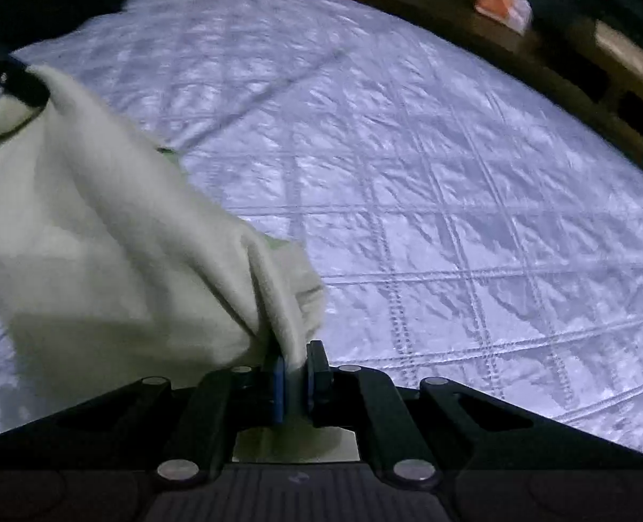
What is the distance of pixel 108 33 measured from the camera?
1.229 feet

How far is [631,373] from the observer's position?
21.9 cm

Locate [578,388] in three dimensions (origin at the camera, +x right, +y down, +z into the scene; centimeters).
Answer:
(16.8, 8.2, 21.1)

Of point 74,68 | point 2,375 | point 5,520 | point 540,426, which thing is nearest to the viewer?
point 5,520

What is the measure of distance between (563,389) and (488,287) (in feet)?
0.278

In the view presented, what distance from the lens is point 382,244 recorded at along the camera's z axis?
0.249 metres

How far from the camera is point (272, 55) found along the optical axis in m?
0.354

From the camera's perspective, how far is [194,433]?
6.4 cm

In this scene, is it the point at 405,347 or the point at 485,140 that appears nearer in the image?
the point at 405,347

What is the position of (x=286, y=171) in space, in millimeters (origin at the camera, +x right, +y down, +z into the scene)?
(-24, -62, 271)

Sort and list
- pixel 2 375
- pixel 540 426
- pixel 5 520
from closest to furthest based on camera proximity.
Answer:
pixel 5 520 < pixel 540 426 < pixel 2 375

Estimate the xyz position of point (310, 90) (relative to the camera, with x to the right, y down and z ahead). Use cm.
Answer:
(-0.8, -14.8, 32.5)

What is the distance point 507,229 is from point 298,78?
0.221 m

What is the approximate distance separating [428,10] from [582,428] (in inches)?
35.69

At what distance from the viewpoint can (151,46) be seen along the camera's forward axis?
1.173 feet

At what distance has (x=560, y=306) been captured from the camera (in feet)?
0.790

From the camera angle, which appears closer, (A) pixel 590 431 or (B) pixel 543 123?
(A) pixel 590 431

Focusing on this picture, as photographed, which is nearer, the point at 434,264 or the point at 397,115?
the point at 434,264

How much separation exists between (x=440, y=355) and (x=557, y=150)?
0.832ft

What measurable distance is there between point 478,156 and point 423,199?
79 mm

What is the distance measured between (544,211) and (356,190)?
0.157m

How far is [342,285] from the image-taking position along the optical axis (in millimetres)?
231

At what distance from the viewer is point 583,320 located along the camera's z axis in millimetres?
237
